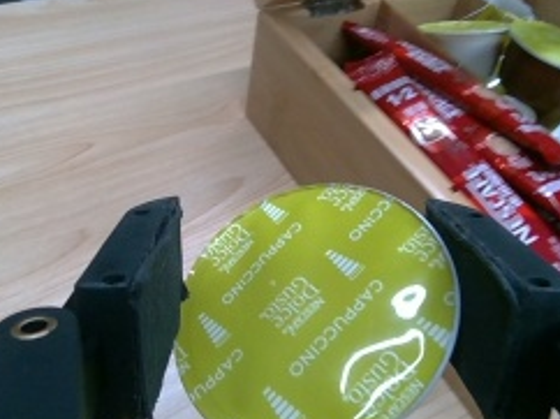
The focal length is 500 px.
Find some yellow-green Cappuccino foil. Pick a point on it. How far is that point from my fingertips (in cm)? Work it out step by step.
Where the fingertips would meet: at (295, 242), depth ≈ 11.4 cm
Yellow-green Cappuccino foil: at (322, 306), depth ≈ 8.0 cm
Forward = object depth - fingertip depth = 8.0 - 11.4 = -3.4 cm
Right of the fingertips ≈ 0.2 cm
Down from the fingertips ≈ 0.8 cm
Total distance = sqrt(forward^2 + right^2 + down^2) = sqrt((-3.4)^2 + 0.2^2 + 0.8^2) = 3.5 cm
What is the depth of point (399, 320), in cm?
7.5
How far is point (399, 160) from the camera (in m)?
0.211
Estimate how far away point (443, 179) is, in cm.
20.4
